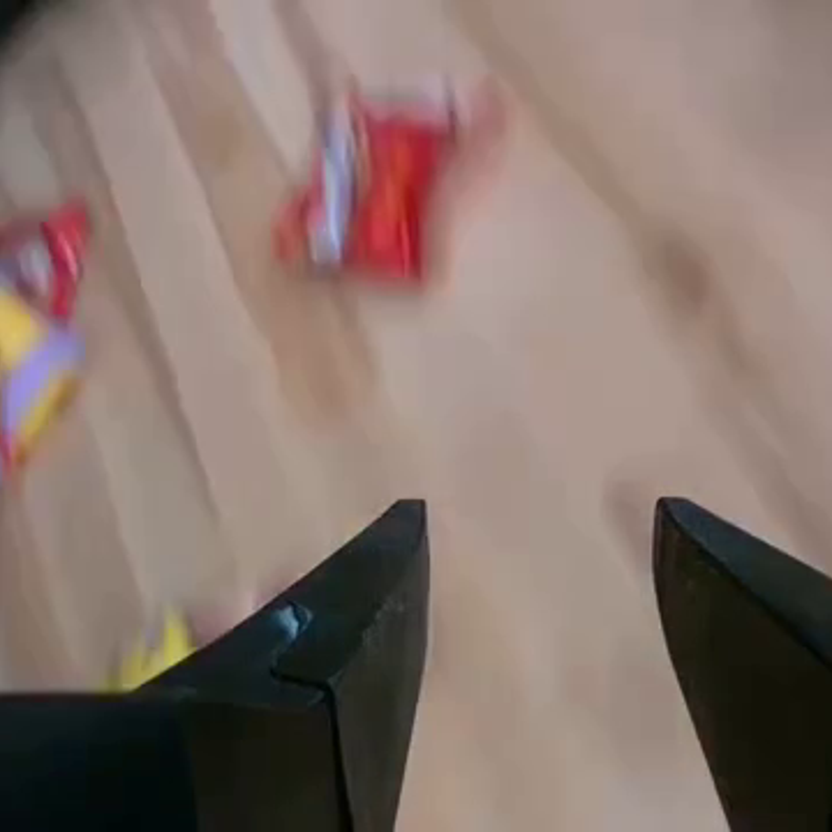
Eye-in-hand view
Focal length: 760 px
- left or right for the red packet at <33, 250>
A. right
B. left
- B.
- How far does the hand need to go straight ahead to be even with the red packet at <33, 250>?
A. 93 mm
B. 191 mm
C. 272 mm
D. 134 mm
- C.
